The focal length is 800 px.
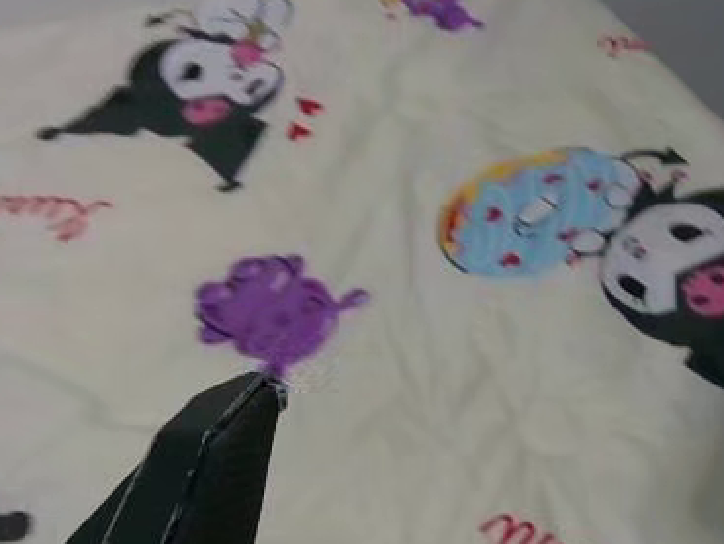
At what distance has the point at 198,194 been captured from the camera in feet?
2.15

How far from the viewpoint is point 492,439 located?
44.8 cm

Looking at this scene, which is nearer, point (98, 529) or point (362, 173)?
point (98, 529)

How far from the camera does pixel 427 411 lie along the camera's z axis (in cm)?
47.0

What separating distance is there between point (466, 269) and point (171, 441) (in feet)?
1.54

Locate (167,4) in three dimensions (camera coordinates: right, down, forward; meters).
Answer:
(-0.188, -0.261, 0.829)

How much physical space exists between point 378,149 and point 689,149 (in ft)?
0.81

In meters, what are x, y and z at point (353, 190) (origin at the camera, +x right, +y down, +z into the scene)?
(-0.006, -0.062, 0.632)

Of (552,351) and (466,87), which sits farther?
(466,87)

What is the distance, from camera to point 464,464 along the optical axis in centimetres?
43.9

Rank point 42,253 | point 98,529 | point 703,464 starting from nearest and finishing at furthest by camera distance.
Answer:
point 98,529 → point 703,464 → point 42,253

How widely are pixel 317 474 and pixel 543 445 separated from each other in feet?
0.42

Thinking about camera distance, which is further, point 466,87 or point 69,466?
point 466,87

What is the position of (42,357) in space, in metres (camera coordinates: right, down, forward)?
(-0.206, 0.056, 0.553)

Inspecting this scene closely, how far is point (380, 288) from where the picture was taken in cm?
54.9

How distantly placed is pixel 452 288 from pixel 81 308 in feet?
0.84

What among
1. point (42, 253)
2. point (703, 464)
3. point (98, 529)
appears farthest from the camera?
point (42, 253)

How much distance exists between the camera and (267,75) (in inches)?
29.80

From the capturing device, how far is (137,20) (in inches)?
32.20

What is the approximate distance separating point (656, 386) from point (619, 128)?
258mm

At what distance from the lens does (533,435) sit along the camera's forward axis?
1.460 ft

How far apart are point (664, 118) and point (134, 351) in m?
0.43

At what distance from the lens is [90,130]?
2.428 feet
